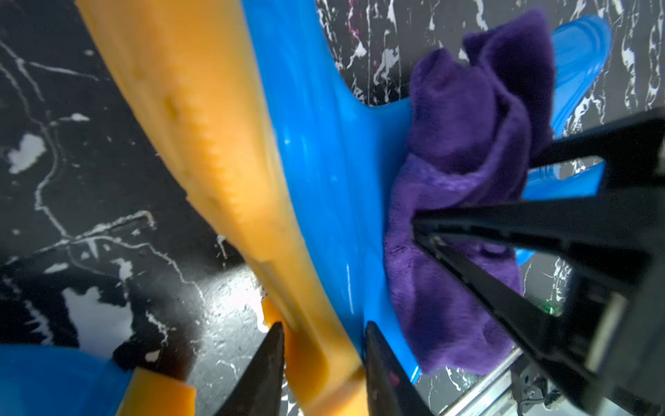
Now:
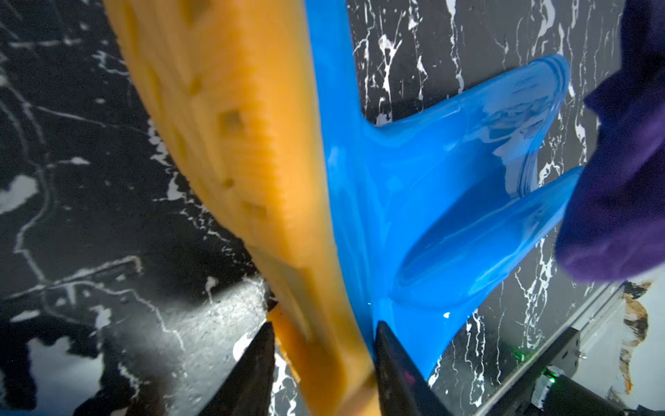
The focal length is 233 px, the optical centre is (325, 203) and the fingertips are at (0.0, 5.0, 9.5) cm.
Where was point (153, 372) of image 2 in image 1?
[178, 320]
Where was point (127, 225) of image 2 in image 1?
[134, 181]
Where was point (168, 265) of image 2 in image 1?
[179, 220]
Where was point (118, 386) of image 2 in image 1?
[148, 331]
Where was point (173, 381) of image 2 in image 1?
[197, 328]
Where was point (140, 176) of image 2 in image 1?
[140, 131]
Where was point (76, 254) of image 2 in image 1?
[91, 210]
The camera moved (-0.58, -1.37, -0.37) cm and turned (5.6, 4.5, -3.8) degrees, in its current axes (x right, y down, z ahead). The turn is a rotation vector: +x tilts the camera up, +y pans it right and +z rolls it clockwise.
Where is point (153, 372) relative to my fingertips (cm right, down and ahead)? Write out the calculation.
In image 1: (178, 320)
Lens distortion: small
Corrected for the turn = (178, 320) rotated by (-5.6, -4.5, 3.8) degrees = (132, 346)
Disparity in y = 346 - 372 = -26 px
Pixels from centre = 346 - 203 = 143 px
Depth = (focal length * move down - pixels from centre * move ahead) / disparity = (233 * (-1.37) - 143 * (-0.37)) / (-26) = (-319.21 - (-52.91)) / (-26) = -266.3 / (-26) = 10.2 cm
Right of the camera ≈ -7.5 cm
Down from the camera ≈ 7.0 cm
From the fingertips = (right, down, depth) - fingertips = (-7.5, 7.0, 10.2) - (0.0, 5.0, 9.5) = (-7.5, 2.0, 0.7) cm
Would closing now pinch that exact spot? no
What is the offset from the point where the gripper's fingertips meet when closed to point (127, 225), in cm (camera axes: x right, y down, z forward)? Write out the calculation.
In image 1: (134, 181)
Lens distortion: small
Corrected for the turn = (134, 181) rotated by (-5.6, -4.5, 3.8) degrees = (104, 189)
Disparity in y = 189 - 225 = -36 px
Pixels from centre = 189 - 203 = -14 px
Depth = (focal length * move down - pixels from centre * move ahead) / disparity = (233 * (-1.37) - (-14) * (-0.37)) / (-36) = (-319.21 - 5.18) / (-36) = -324.39 / (-36) = 9.0 cm
Right of the camera = (x - centre x) * depth / focal length = (127 - 325) * 9.0 / 233 = -7.6 cm
Down from the camera = (y - centre y) * depth / focal length = (225 - 203) * 9.0 / 233 = 0.8 cm
From the fingertips = (right, down, depth) - fingertips = (-7.6, 0.8, 9.0) - (0.0, 5.0, 9.5) = (-7.6, -4.2, -0.5) cm
Would closing now pinch that exact spot? no
